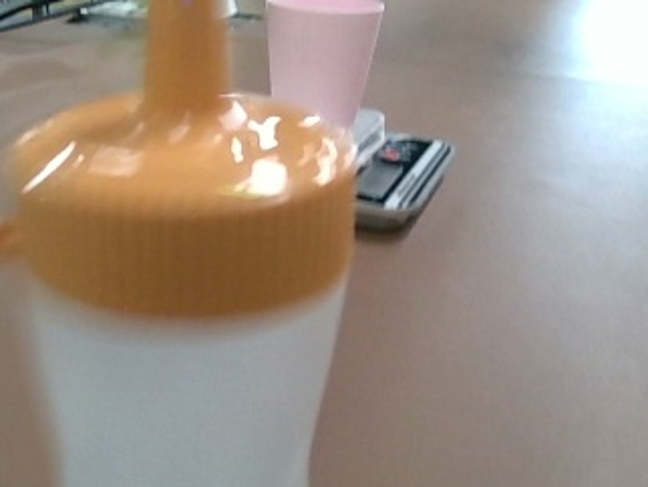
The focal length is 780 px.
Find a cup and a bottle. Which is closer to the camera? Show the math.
Cup: pixel (325, 33), depth ≈ 48.1 cm
Bottle: pixel (182, 226), depth ≈ 8.9 cm
Compare the depths: 8.9 < 48.1
Closer to the camera: bottle
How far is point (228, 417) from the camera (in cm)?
11.2
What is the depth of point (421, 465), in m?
0.28
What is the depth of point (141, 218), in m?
0.09
